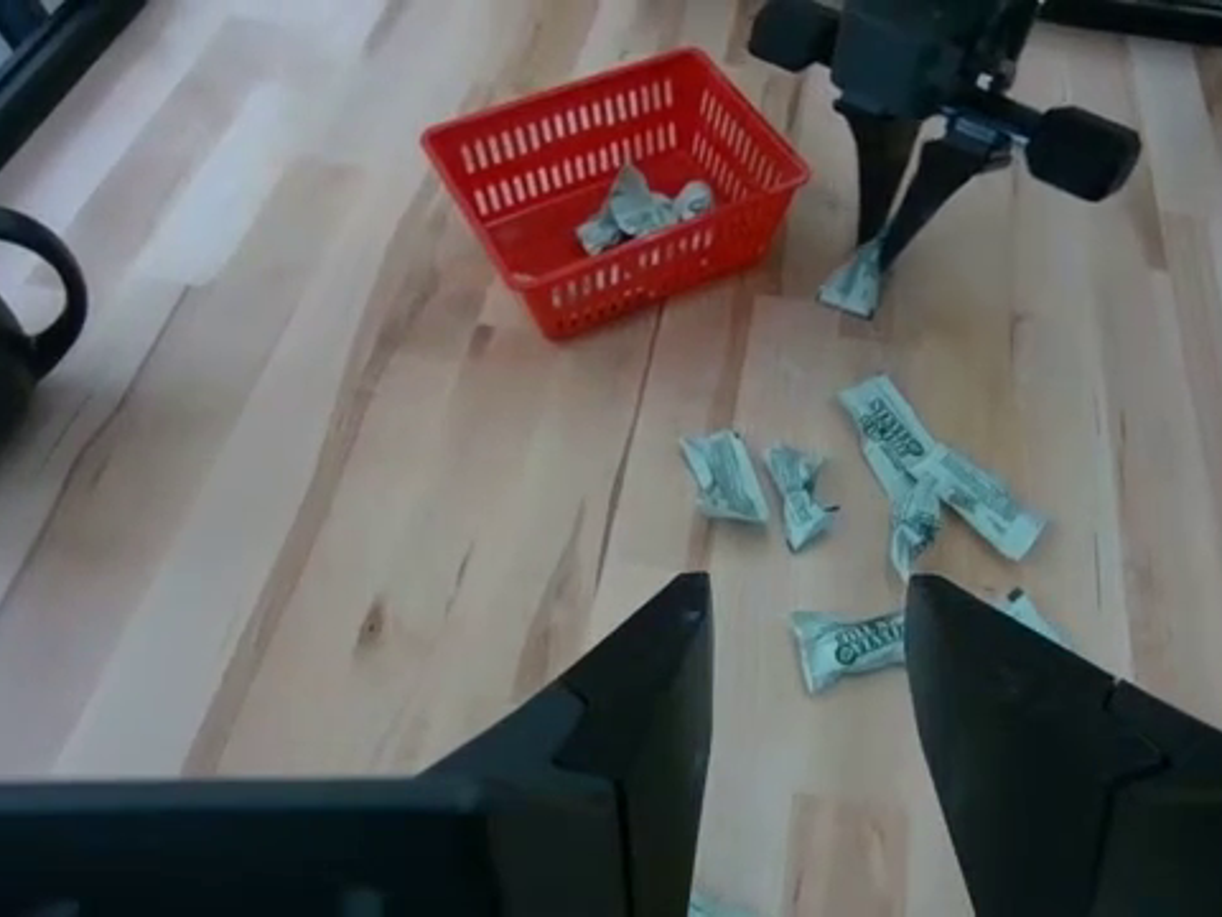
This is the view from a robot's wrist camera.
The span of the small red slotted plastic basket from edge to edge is 6 inches.
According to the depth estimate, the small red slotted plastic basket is 16 inches from the camera.
